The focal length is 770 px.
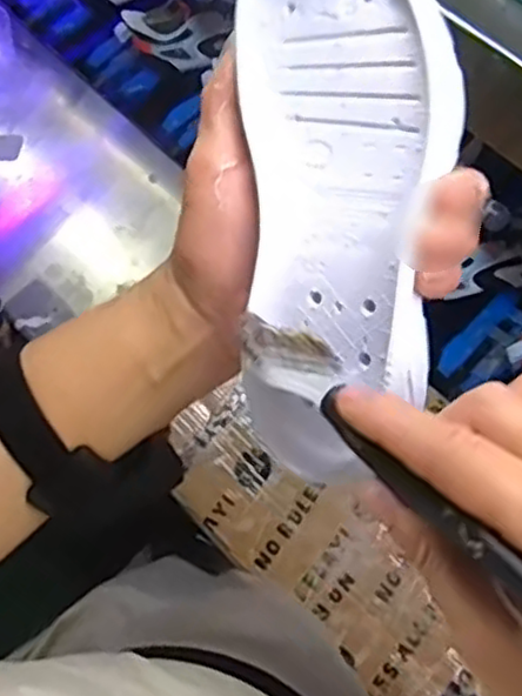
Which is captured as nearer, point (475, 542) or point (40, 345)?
point (475, 542)

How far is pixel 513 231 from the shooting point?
70.9 cm

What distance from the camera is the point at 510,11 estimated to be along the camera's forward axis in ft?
1.408

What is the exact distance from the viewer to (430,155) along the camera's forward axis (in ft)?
0.896

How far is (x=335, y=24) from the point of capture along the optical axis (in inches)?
11.09

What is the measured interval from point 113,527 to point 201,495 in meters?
0.281

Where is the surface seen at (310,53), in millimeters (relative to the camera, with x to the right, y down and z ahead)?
(19, -116, 292)

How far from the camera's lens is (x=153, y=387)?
13.96 inches

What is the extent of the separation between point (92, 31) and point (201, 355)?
0.678 metres

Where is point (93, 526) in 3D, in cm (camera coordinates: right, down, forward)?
(-8.4, 8.8, 40.8)

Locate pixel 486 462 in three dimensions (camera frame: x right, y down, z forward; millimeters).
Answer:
(68, 34, 235)

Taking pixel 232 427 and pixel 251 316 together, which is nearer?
pixel 251 316

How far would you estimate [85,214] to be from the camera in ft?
2.688

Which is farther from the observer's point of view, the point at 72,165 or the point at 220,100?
the point at 72,165

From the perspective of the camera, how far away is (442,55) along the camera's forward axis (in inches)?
10.41

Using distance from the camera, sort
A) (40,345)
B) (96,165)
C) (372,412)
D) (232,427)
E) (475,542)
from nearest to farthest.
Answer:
(475,542) < (372,412) < (40,345) < (232,427) < (96,165)

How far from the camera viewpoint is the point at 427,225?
0.921 feet

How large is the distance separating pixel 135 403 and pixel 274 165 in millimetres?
126

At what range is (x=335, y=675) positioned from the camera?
0.434 meters

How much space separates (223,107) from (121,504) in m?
0.212

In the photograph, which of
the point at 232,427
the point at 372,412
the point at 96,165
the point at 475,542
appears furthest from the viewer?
the point at 96,165

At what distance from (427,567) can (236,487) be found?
44.6 centimetres

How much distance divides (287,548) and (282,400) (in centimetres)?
36.1
